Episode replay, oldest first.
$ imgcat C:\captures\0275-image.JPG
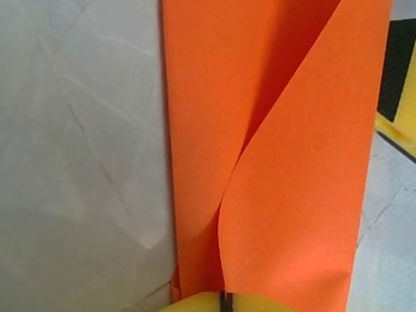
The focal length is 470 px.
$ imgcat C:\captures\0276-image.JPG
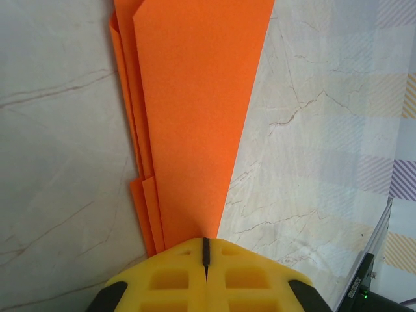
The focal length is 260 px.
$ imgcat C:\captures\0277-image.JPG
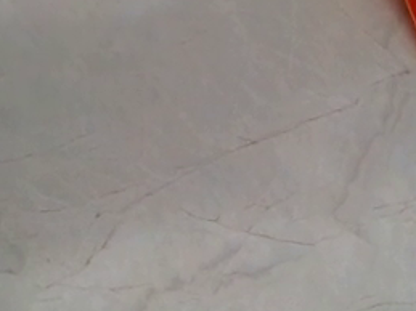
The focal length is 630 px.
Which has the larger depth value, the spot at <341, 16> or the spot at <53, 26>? the spot at <341, 16>
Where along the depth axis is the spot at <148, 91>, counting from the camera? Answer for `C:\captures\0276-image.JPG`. 2.6 inches
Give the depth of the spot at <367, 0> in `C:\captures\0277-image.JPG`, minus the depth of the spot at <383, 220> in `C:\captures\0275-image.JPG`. 5.6 inches
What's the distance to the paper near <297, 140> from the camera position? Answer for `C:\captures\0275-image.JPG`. 3.9 inches
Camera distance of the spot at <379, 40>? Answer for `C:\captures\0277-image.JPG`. 12.6 inches
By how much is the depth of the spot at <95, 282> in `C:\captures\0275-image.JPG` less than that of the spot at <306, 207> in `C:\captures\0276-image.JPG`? 3.9 inches
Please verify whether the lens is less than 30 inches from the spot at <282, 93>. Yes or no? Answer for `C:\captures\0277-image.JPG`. yes
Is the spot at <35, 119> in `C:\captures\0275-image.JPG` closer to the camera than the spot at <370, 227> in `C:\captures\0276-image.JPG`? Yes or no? yes
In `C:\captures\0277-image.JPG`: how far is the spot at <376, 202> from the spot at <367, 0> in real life 4.1 inches
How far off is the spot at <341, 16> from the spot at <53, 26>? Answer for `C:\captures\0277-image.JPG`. 5.6 inches
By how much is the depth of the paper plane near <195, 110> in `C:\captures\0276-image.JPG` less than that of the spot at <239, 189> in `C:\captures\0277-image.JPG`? 7.6 inches
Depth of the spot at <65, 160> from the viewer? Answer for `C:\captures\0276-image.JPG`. 2.2 inches
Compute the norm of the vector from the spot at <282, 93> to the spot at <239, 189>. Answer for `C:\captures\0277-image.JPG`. 2.0 inches
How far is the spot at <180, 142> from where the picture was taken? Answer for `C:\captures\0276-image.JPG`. 3.0 inches
